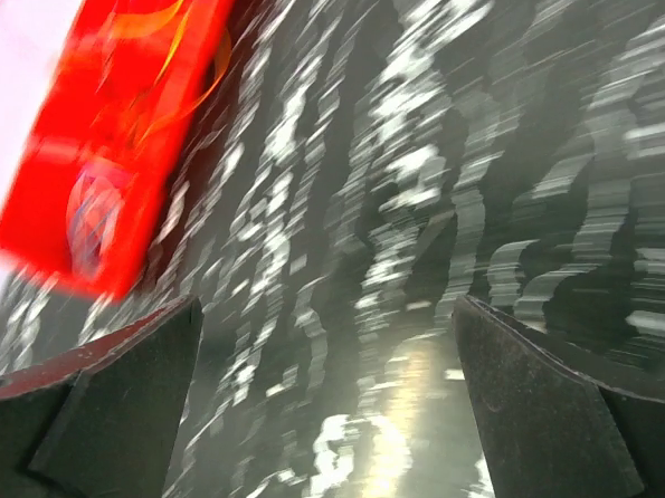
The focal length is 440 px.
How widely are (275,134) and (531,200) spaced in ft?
0.739

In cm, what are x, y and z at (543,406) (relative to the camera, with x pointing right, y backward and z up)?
(4.2, -8.6, -3.1)

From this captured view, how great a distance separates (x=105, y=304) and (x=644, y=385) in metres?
0.484

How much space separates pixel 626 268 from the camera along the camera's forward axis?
0.232 meters

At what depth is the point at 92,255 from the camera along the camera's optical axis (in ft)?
1.394

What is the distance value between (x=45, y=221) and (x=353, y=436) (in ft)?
1.408

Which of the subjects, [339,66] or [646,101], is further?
[339,66]

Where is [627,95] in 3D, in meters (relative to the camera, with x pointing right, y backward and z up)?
(0.172, -0.253, 0.090)

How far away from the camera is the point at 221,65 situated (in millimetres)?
458

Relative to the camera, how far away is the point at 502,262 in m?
0.265

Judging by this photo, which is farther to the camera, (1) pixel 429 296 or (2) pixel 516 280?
(1) pixel 429 296

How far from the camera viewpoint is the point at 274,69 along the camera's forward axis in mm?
414

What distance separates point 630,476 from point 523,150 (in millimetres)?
246

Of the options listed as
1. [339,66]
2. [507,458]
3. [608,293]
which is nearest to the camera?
[507,458]

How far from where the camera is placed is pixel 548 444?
84 millimetres

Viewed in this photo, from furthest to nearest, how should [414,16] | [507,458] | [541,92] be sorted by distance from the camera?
[414,16], [541,92], [507,458]

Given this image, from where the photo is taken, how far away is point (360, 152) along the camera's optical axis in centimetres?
33.9

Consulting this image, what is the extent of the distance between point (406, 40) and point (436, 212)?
14.8cm

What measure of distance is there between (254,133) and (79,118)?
242mm

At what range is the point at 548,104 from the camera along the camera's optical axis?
275 millimetres

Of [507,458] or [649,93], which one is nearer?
[507,458]

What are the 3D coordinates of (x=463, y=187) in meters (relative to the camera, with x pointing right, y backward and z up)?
(0.086, -0.290, 0.041)

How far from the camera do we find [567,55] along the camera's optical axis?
0.277 meters
